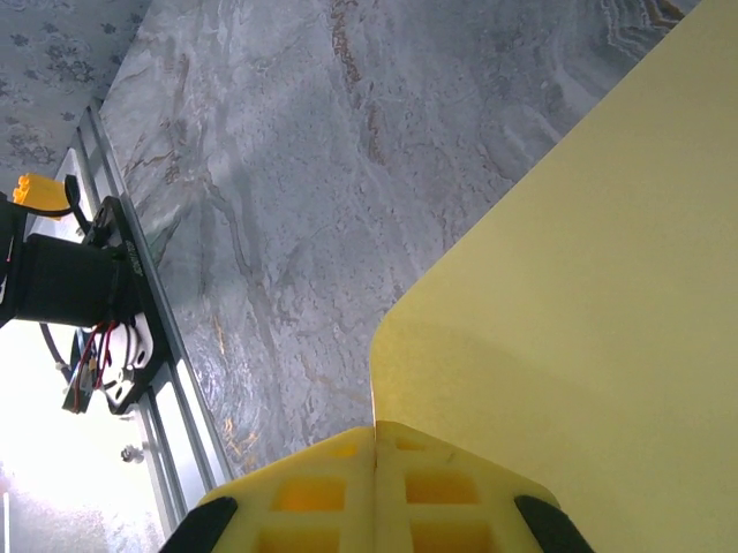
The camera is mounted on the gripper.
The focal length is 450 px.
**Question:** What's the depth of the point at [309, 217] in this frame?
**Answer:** 9.1 inches.

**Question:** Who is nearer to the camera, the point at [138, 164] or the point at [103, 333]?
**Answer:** The point at [103, 333].

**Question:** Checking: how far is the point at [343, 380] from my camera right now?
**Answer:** 7.6 inches.

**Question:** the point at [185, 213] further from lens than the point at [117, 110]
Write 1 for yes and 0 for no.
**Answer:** 0

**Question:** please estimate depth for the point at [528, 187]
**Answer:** 6.0 inches.

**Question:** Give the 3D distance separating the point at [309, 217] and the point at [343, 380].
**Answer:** 3.4 inches.

